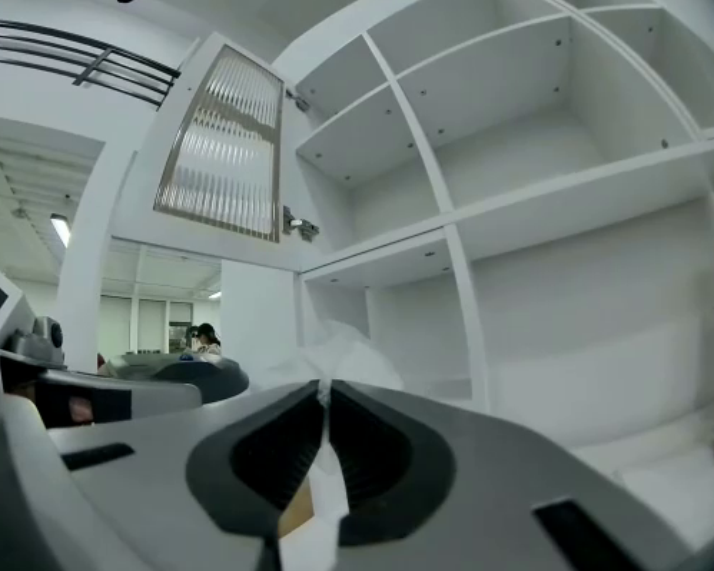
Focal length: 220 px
Which has more distance from the camera: the slatted door at pixel (225, 142) or pixel (236, 295)? Pixel (236, 295)
quick q: pixel (454, 324) farther from cam than pixel (239, 357)? Answer yes or no. No
How far from pixel (292, 113) is the slatted door at pixel (225, 142) (mm)? 298 mm
How far into the scene is pixel (183, 232), counting from the camera (mm)? 235 mm
What is the distance between the camera and pixel (475, 100) (mm)? 371 mm
How far into the scene is pixel (292, 113), counting from the camera (mm)? 498 mm
Estimate the distance from the camera to pixel (239, 191). Answer in mm. 324 mm
